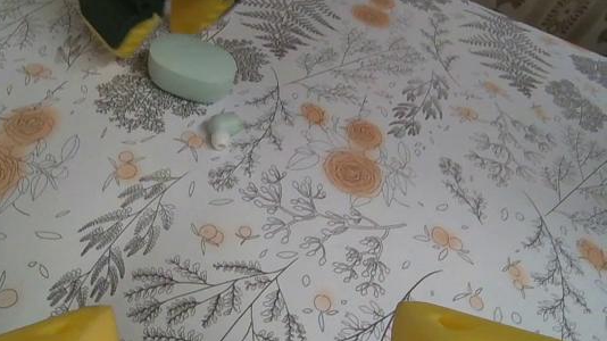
Prompt: Tell me the width of the mint case at (192, 72) in the real world. Report lengths in mm.
Response: Roughly 58 millimetres.

Prompt: How much distance separates the camera from the bench at (493, 184) in mm?
Response: It's 307 millimetres away.

Prompt: what is distance between the mint case at (192, 72) and the bench at (493, 184)
Report lengths in mm.
Response: Somewhere around 222 millimetres.

Prompt: Tell me the distance from the viewpoint to the mint case at (192, 72). Report lengths in mm.
Response: Its depth is about 288 millimetres.

